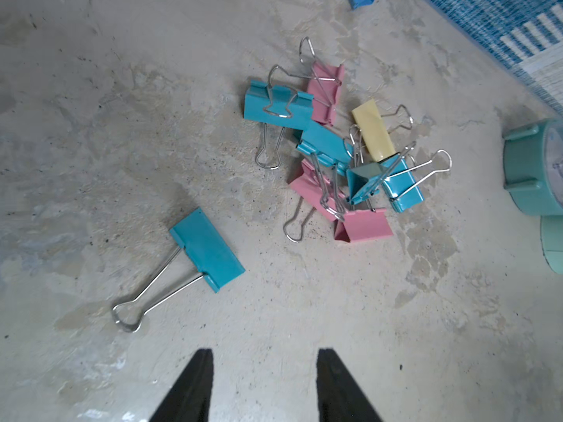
To guard the binder clip at pixel <195, 234> against a sideways collision with the blue clip at pixel <322, 143>, on which side of the binder clip at pixel <195, 234> should a bumper go, left or right? Answer in JSON.
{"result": "right"}
With y measured upward from the image's bottom edge, is the y of the binder clip at pixel <195, 234> less than the y of the blue clip at pixel <322, 143>? Answer in JSON.
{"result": "yes"}
Starting a slow upward pan at the bottom of the picture, which would a viewer see before the other: the blue clip at pixel <322, 143> or the binder clip at pixel <195, 234>? Answer in JSON.
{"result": "the binder clip"}
Would pushing the binder clip at pixel <195, 234> toward the blue clip at pixel <322, 143> send it rightward in this image? Answer in JSON.
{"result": "yes"}
